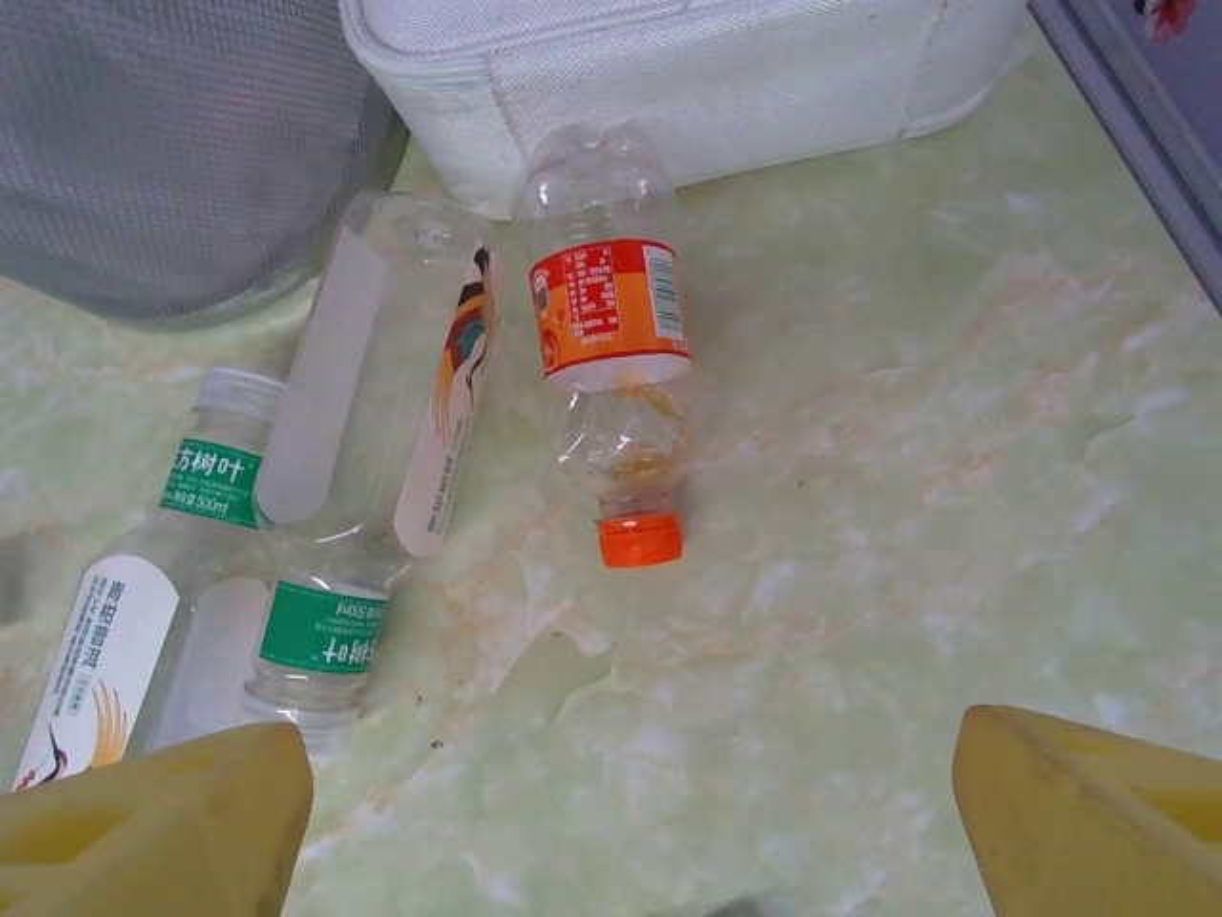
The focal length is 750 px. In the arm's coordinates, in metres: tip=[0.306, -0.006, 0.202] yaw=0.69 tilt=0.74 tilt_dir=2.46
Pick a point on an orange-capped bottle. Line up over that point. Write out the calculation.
Orange-capped bottle: pixel (608, 363)
Spot straight below the gripper: (720, 705)
Offset right in the picture ≈ -0.028 m
Offset up in the picture ≈ 0.111 m
Picture right, in the arm's axes = (cos(yaw), sin(yaw)) = (cos(0.69), sin(0.69)) = (0.771, 0.637)
Picture up, in the arm's axes = (-sin(yaw), cos(yaw)) = (-0.637, 0.771)
Move = offset right × picture right + offset up × picture up = -0.028 × (0.771, 0.637) + 0.111 × (-0.637, 0.771) = (-0.092, 0.068) m
Target = tip + move = (0.306, -0.006) + (-0.092, 0.068) = (0.214, 0.062) m
Distance to move = √((-0.092)² + 0.068²) = 0.114 m
Lined up to begin with (within 0.02 m)? 0.114 ≥ 0.02, so no
